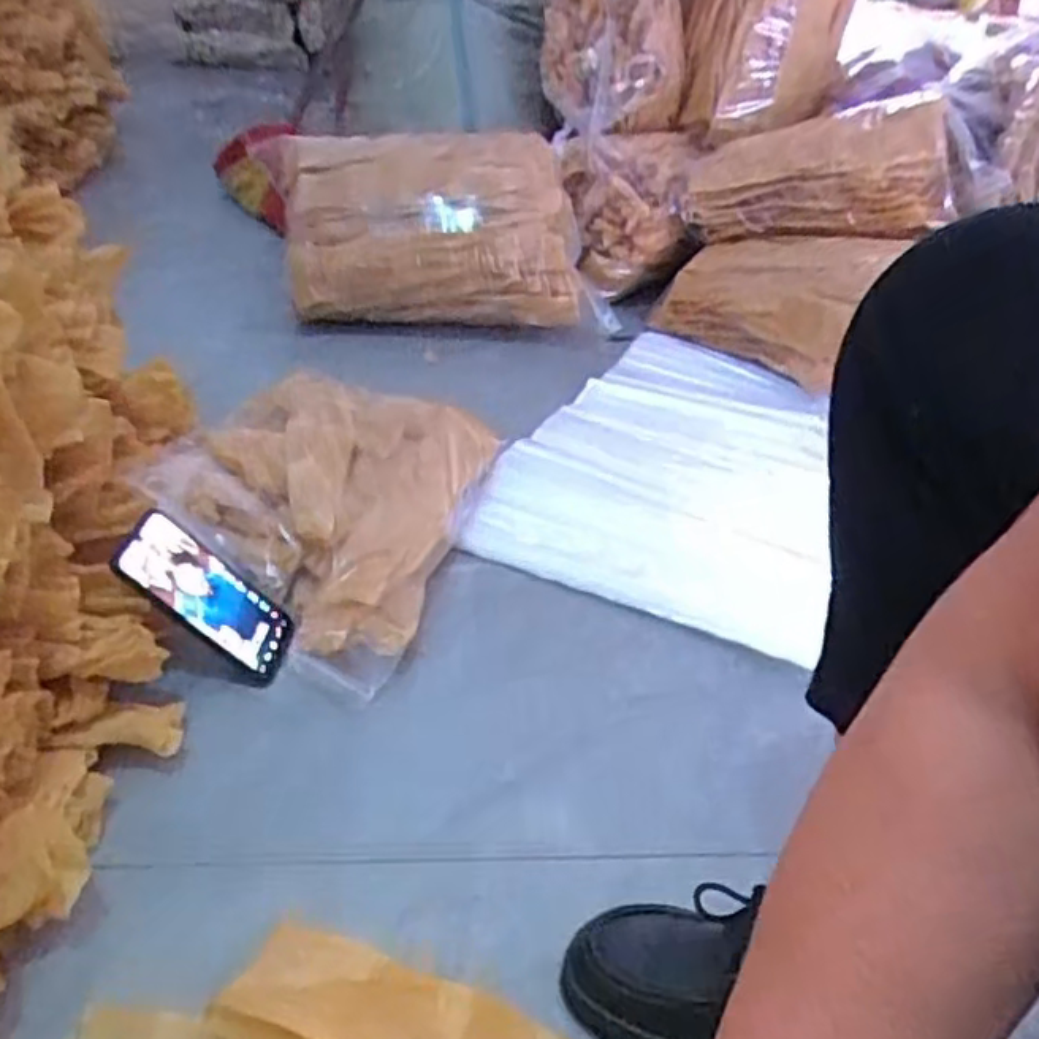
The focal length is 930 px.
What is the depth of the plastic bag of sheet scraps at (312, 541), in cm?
92.2
